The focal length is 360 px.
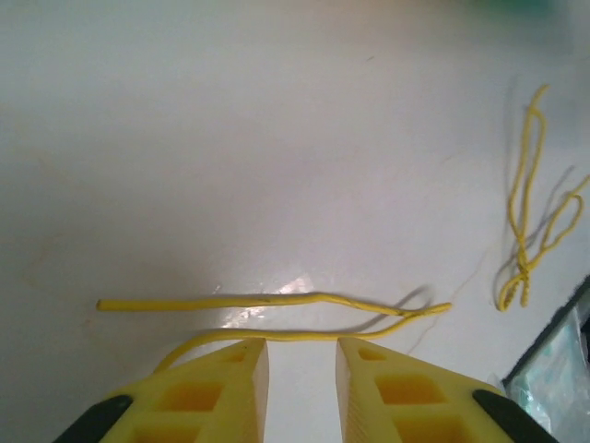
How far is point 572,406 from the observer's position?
28.1 centimetres

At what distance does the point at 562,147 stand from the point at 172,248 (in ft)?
0.931

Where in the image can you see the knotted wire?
[525,268]

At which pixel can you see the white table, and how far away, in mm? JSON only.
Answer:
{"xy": [231, 138], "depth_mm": 113}

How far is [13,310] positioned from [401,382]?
87 millimetres

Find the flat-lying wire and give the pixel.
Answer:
(277, 303)

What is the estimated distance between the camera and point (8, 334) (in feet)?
0.271

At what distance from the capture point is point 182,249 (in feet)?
0.345

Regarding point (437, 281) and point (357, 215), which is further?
point (437, 281)

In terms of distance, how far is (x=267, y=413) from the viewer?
0.124 m

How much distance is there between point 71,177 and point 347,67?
102mm

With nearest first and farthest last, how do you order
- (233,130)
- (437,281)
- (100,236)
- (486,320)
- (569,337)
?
(100,236) < (233,130) < (437,281) < (486,320) < (569,337)

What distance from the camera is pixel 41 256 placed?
0.086 metres

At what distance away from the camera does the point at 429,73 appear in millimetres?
168

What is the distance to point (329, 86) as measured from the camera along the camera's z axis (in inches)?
5.27

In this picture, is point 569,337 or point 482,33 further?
point 569,337

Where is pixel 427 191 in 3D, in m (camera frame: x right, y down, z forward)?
(0.062, -0.014, 0.170)

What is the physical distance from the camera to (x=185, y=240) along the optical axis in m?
0.105

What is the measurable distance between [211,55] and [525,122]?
0.679 ft

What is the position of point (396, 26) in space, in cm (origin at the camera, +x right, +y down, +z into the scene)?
(4.3, -8.3, 15.4)
